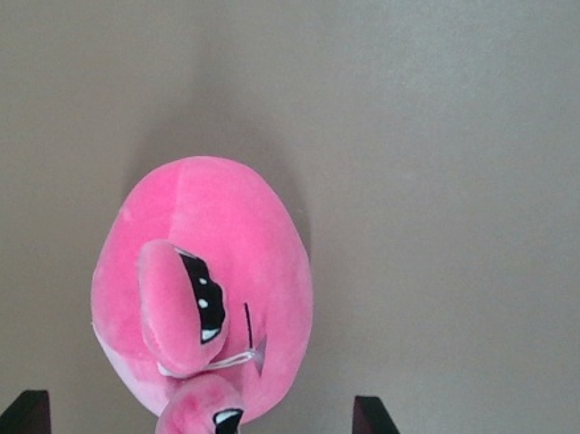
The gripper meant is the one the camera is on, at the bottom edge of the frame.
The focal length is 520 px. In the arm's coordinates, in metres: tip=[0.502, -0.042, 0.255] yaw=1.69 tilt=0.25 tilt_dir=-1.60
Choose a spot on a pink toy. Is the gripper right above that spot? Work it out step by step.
Pink toy: pixel (200, 320)
Going straight down, the gripper lands at: (277, 324)
Error right in the image: about -0.023 m
Error up in the image: about 0.017 m
Image right, in the arm's axes = (cos(yaw), sin(yaw)) = (cos(1.69), sin(1.69)) = (-0.119, 0.993)
Image up, in the arm's axes = (-sin(yaw), cos(yaw)) = (-0.993, -0.119)
Move = error right * image right + error up * image up = -0.023 * (-0.119, 0.993) + 0.017 * (-0.993, -0.119) = (-0.014, -0.025) m
New position = tip + move = (0.502, -0.042) + (-0.014, -0.025) = (0.488, -0.067) m
Length of the move = sqrt((-0.014)^2 + (-0.025)^2) = 0.029 m
Lined up (within 0.02 m)? 0.029 >= 0.02, so no
